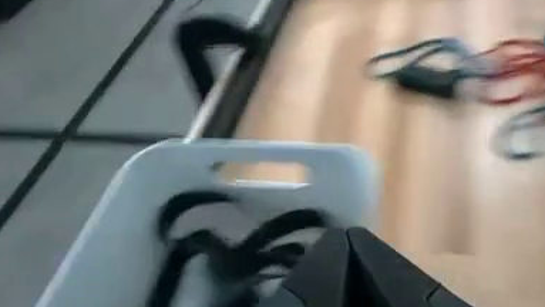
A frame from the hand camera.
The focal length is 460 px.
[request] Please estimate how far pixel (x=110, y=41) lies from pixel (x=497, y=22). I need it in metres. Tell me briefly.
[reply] ~2.390 meters
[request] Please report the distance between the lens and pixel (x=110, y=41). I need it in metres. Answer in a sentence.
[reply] It's roughly 2.502 meters from the lens.
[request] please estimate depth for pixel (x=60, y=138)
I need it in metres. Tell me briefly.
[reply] Around 1.982 meters.
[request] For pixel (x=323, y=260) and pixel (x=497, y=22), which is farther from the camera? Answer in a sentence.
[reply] I think pixel (x=497, y=22).
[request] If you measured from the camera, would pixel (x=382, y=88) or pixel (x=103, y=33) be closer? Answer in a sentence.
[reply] Pixel (x=382, y=88) is closest.
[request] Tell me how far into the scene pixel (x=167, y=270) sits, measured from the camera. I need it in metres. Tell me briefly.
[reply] Roughly 0.280 meters from the viewpoint.
